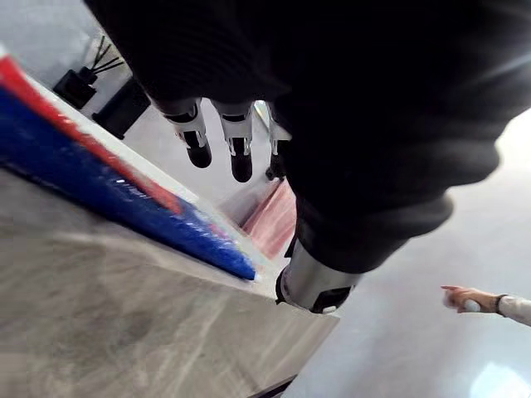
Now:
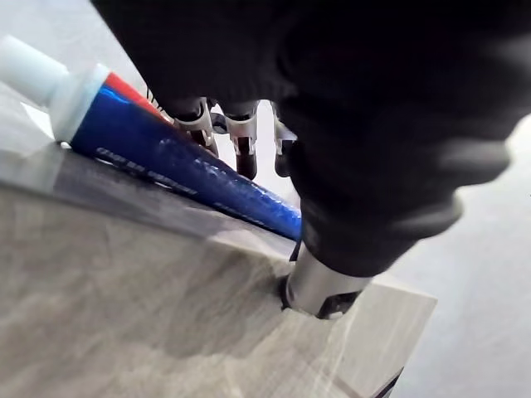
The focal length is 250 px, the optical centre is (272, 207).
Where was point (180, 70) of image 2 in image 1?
on the gripper
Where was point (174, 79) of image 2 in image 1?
on the gripper
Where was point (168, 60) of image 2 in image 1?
on the gripper
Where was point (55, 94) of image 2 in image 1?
out of view
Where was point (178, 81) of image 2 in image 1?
on the gripper
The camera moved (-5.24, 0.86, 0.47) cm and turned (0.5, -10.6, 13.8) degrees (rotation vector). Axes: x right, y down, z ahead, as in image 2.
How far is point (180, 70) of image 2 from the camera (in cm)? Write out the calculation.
In image 1: it moves with the camera, so can't triangulate
Estimated depth: about 6.5 cm
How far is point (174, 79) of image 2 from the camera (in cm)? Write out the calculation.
In image 1: it moves with the camera, so can't triangulate
Estimated depth: about 6.8 cm
